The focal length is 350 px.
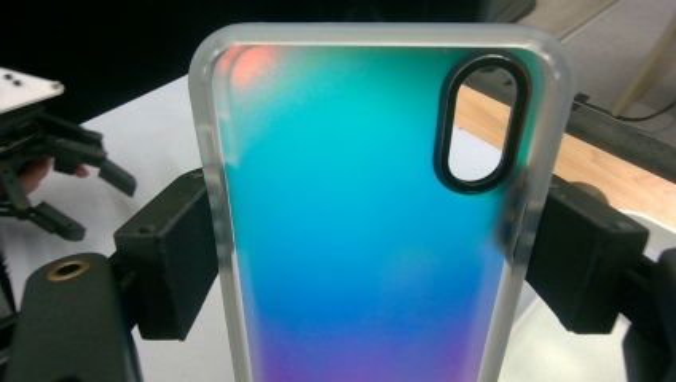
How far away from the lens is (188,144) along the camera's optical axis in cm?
47.0

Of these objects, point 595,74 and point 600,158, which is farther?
point 595,74

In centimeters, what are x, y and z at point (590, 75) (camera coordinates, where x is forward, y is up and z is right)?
(154.7, 52.6, 114.6)

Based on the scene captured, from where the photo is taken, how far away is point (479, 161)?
394 millimetres

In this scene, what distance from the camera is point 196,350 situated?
0.969ft

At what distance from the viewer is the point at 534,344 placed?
264 millimetres

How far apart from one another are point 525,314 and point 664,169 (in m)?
1.355

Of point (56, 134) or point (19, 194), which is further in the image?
point (56, 134)

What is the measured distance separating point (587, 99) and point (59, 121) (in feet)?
5.850

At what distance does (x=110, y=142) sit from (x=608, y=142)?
157.2 centimetres

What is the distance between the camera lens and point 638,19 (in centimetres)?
178.0

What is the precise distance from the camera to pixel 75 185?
0.442 meters

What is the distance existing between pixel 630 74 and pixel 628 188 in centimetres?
159.5

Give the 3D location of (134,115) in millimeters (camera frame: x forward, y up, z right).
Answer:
(529, 118, -311)

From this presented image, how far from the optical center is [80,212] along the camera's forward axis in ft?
1.346

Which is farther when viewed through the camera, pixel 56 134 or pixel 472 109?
pixel 472 109

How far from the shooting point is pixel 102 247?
0.372m
